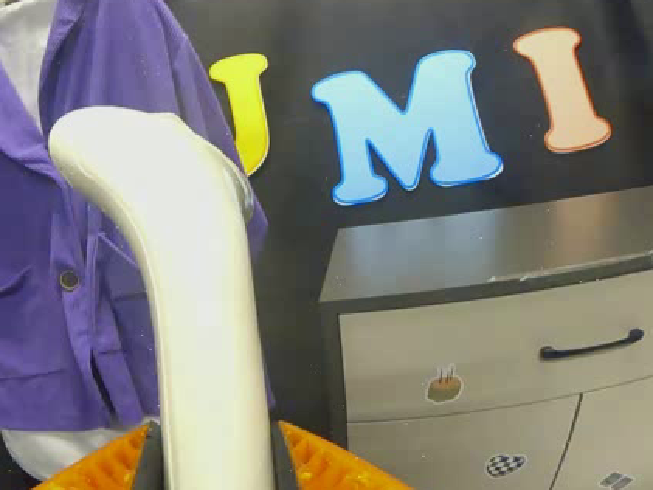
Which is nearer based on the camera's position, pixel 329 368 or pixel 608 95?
pixel 329 368

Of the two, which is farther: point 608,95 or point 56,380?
point 608,95

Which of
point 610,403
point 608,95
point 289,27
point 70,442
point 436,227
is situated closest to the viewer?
point 610,403

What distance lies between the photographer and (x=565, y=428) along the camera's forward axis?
46.4cm

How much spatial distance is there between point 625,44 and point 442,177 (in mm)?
534

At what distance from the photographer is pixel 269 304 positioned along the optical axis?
42.51 inches

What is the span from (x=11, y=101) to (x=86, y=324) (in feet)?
0.99

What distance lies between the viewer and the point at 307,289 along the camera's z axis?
1062 millimetres

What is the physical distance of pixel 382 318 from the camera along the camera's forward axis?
0.46m

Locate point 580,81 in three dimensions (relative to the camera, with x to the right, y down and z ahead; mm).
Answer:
(535, -355, 892)

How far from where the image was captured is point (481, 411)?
1.548 ft

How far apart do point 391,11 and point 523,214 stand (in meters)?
0.62

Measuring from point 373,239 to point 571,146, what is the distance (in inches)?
21.97

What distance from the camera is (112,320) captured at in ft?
1.57

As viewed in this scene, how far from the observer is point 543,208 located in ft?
2.12

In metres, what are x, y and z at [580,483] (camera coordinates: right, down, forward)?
(0.316, 0.317, 0.479)

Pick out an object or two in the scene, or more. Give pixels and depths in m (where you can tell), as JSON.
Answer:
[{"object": "white garment", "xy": [24, 41], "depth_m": 0.474}, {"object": "garment steamer", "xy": [197, 360]}]

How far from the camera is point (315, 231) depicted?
1053mm
